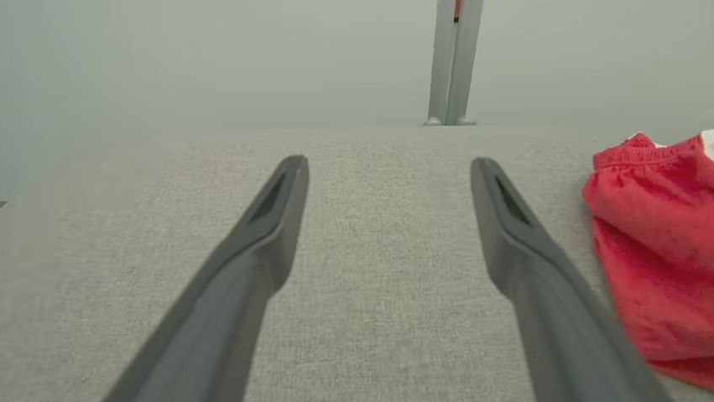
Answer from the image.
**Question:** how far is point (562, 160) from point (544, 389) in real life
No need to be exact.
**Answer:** 373 millimeters

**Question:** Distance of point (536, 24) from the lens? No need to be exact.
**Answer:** 682 millimeters

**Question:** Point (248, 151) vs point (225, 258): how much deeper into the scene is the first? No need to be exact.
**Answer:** 339 millimeters

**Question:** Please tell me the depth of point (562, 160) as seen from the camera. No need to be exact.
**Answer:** 391 millimeters

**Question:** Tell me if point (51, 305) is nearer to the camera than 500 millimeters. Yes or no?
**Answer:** yes

